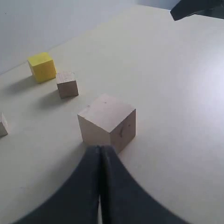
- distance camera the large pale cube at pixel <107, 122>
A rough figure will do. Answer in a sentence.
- The estimated depth of the large pale cube at pixel <107, 122> from the camera is 41 cm.
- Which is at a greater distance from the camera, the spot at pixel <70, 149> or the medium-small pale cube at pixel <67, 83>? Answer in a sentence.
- Of the spot at pixel <70, 149> and the medium-small pale cube at pixel <67, 83>, the one with the larger depth is the medium-small pale cube at pixel <67, 83>.
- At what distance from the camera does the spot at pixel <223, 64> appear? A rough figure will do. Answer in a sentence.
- The estimated depth of the spot at pixel <223, 64> from the camera is 66 cm.
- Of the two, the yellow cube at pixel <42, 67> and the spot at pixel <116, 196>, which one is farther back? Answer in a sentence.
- In terms of distance to the camera, between the yellow cube at pixel <42, 67> and the spot at pixel <116, 196> the larger belongs to the yellow cube at pixel <42, 67>.
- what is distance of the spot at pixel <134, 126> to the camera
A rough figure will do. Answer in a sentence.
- In camera coordinates, the spot at pixel <134, 126> has a depth of 46 cm.
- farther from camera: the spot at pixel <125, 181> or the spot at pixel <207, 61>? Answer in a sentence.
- When the spot at pixel <125, 181> and the spot at pixel <207, 61> are compared by camera distance, the farther is the spot at pixel <207, 61>.
